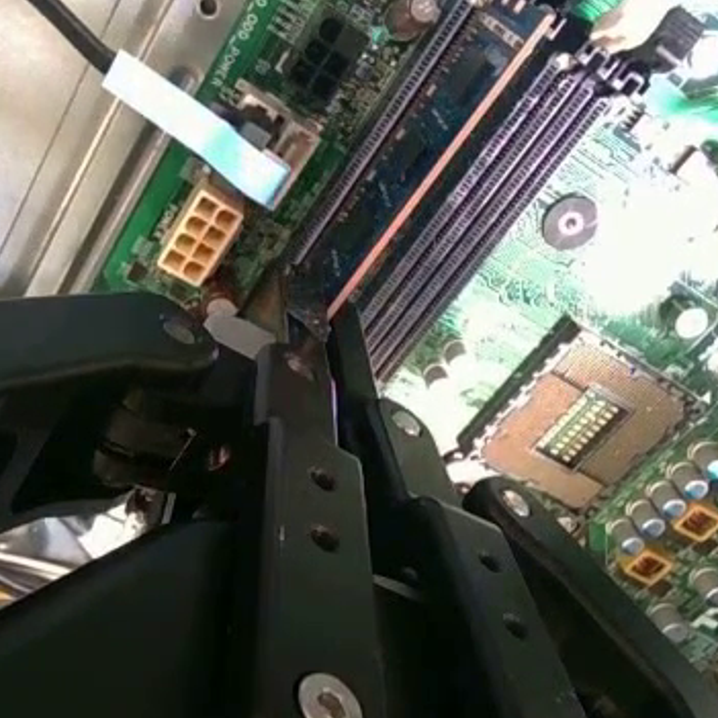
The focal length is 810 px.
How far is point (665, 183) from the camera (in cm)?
16.8
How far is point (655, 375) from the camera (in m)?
0.19
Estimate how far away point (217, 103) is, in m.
0.16
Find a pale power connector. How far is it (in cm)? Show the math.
Location: (199, 238)
Endpoints: (176, 217), (228, 249)
Size in pixels = sqrt((228 - 176)**2 + (249 - 217)**2) = 61 px
True size ~ 1.2 cm
Depth = focal length * true size / size in pixels = 810 * 1.2 / 61 = 15.9 cm
